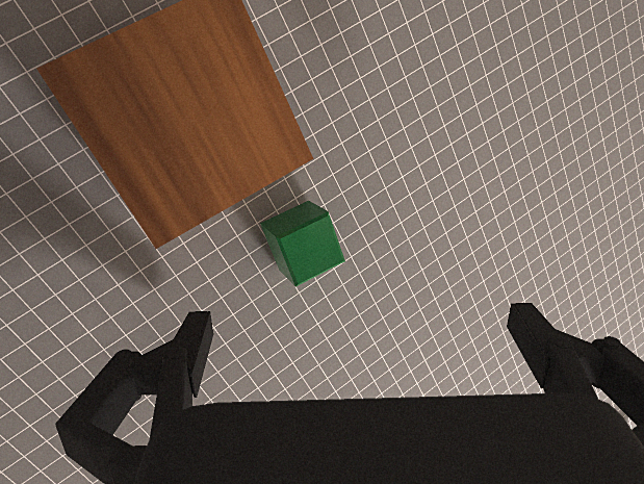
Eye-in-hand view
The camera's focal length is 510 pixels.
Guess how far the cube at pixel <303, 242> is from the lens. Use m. about 0.174 m
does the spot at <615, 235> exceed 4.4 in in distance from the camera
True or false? true
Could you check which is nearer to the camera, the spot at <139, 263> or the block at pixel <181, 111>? the block at pixel <181, 111>
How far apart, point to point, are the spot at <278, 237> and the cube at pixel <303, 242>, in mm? about 9 mm
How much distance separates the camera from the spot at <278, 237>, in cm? about 17.0 cm
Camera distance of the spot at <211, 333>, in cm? about 17.6 cm
